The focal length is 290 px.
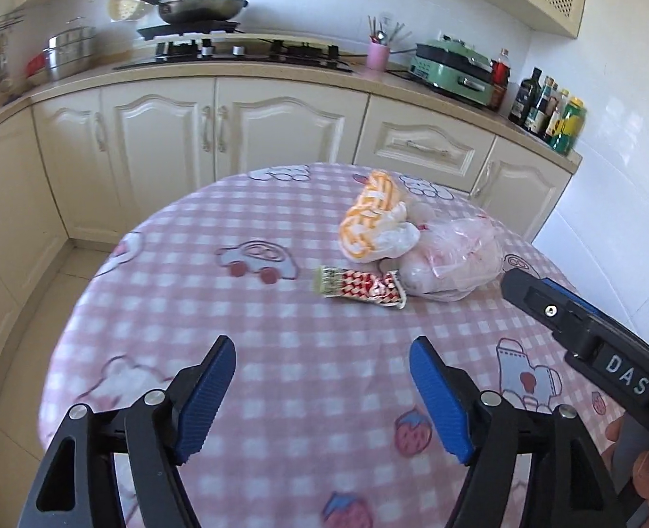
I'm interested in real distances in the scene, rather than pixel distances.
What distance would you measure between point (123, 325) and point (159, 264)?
0.07 meters

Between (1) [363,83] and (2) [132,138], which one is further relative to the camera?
(2) [132,138]

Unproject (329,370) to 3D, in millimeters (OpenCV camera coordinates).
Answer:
(4, 70, 184)

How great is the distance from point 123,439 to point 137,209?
1.10 m

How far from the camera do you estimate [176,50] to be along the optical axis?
714 mm

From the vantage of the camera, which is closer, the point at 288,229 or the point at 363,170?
the point at 288,229

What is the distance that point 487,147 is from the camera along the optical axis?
2.453 ft

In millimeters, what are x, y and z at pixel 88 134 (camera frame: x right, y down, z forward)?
(-803, -445, 674)

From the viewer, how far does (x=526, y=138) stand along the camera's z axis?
0.70m

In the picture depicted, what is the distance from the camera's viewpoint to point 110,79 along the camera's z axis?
21.96 inches

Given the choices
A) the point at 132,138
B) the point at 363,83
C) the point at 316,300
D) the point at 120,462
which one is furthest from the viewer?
the point at 132,138

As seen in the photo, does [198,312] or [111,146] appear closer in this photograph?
[198,312]

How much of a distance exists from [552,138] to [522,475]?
1.15 m

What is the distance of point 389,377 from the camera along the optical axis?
18.7 centimetres

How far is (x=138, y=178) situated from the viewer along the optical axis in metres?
0.82

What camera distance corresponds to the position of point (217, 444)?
0.14 meters

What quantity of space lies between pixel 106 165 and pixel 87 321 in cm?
93.4

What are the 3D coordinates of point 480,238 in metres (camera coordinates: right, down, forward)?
(0.144, -0.024, 0.242)

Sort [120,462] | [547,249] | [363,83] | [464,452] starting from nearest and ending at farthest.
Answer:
[464,452], [120,462], [363,83], [547,249]

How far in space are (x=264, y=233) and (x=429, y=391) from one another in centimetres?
21.1

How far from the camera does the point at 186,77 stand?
0.61 m

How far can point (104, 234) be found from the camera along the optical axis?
3.248 ft

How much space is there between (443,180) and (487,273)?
70.0 centimetres
